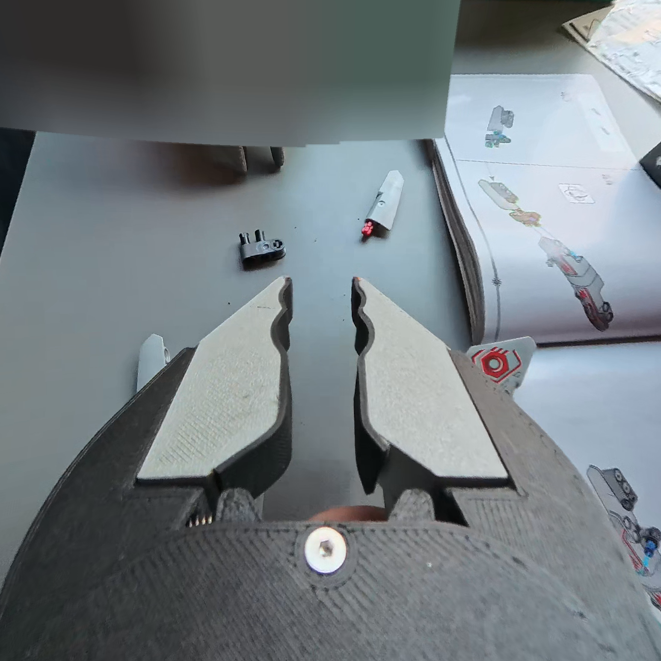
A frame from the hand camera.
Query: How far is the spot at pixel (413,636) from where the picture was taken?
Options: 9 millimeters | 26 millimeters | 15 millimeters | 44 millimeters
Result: 44 millimeters
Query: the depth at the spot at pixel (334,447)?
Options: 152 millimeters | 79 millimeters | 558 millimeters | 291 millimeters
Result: 152 millimeters
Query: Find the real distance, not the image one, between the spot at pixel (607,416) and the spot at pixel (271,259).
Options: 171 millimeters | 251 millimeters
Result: 171 millimeters
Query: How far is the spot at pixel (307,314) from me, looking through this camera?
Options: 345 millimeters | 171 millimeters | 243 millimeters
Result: 171 millimeters
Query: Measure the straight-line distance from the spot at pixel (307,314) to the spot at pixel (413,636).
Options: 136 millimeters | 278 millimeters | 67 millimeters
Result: 136 millimeters
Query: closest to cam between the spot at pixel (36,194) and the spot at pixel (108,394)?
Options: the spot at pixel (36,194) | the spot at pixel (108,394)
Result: the spot at pixel (108,394)
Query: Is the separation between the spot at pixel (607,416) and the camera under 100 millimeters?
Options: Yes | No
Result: No
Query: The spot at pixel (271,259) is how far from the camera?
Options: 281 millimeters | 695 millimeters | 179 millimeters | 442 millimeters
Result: 179 millimeters
